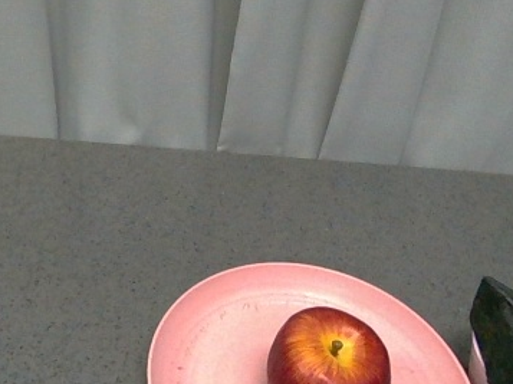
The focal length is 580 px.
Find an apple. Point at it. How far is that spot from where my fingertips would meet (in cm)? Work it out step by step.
Where the fingertips would meet: at (232, 295), depth ≈ 10.2 cm
Apple: at (329, 377), depth ≈ 34.4 cm
Ahead = object depth - fingertip depth = 34.4 - 10.2 = 24.2 cm
Right of the fingertips ≈ 8.3 cm
Down from the fingertips ≈ 9.4 cm
Distance = √(ahead² + right² + down²) = √(24.2² + 8.3² + 9.4²) = 27.3 cm
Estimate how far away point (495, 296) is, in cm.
9.3
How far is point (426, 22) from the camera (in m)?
0.60
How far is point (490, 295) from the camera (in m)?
0.09
